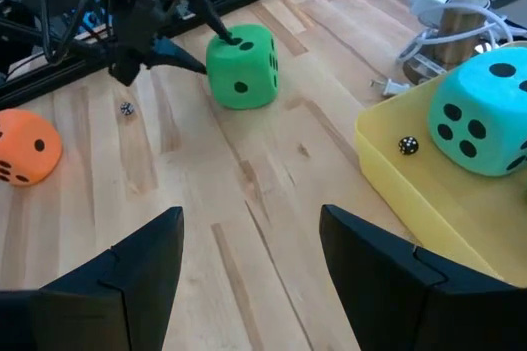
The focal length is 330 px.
Question: What displacement of the yellow tray @ (468, 212), in camera-frame left/right, up/down and forward/back, would make it coincide with the green die @ (242, 62)?
A: right 19.6 centimeters; down 16.3 centimeters; forward 9.3 centimeters B: left 19.6 centimeters; up 16.3 centimeters; forward 9.3 centimeters C: right 19.6 centimeters; up 16.3 centimeters; forward 9.3 centimeters D: left 19.6 centimeters; down 16.3 centimeters; forward 9.3 centimeters
Answer: B

Question: Is the green die narrow enough to fit between gripper fingers opened all the way to 5 centimeters?
A: Yes B: No
Answer: B

